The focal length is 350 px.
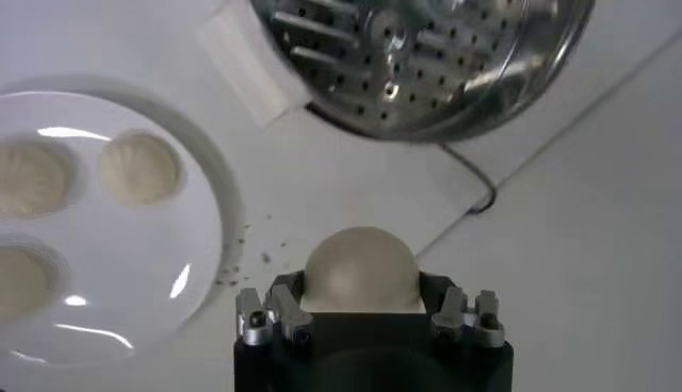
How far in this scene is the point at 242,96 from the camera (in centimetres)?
25.6

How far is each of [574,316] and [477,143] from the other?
42.8 cm

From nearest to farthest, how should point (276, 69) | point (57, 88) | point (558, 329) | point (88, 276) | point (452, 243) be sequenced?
point (276, 69) < point (57, 88) < point (88, 276) < point (452, 243) < point (558, 329)

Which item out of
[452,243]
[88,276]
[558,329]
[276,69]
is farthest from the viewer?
[558,329]

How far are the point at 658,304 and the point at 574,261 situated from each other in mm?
273

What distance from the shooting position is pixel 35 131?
38.1 centimetres

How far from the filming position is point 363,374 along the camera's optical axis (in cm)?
12.5

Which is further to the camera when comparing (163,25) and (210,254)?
(210,254)

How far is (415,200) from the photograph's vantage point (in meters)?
0.53

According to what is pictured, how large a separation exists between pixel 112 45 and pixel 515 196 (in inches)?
23.70

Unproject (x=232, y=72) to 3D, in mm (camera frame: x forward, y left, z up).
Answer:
(249, 80, 89)

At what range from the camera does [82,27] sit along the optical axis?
1.247ft

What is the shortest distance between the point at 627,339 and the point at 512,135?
1.824ft

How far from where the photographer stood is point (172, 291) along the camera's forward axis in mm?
465

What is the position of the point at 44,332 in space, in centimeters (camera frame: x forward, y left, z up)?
(43.3, 37.6, -16.9)

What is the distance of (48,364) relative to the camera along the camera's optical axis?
0.45 metres

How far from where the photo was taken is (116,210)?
427mm

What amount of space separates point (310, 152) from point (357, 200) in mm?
98

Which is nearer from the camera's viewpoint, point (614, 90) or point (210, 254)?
point (210, 254)

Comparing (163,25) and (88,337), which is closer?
(163,25)

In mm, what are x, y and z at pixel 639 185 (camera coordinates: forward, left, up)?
(648, -553, 22)

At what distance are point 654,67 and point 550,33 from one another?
18.11 inches

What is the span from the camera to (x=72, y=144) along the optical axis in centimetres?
39.5
